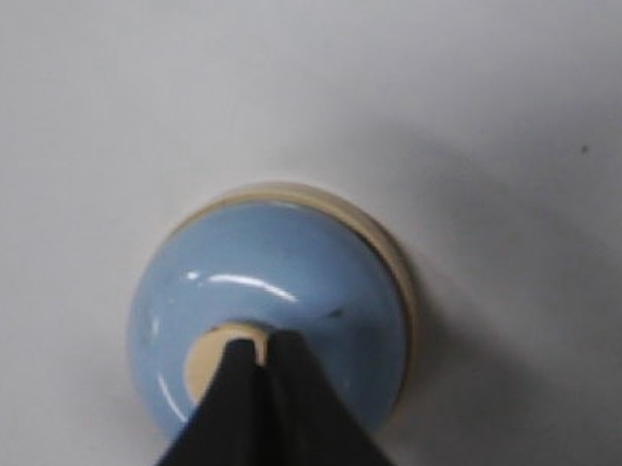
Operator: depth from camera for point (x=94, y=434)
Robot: around 189 millimeters
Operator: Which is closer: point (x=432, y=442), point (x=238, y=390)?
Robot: point (x=238, y=390)
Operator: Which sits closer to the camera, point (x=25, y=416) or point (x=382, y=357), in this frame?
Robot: point (x=382, y=357)
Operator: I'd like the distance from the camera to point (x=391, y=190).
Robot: around 170 millimeters
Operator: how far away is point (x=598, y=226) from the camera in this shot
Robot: around 166 millimeters
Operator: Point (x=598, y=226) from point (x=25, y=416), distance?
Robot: around 144 millimeters
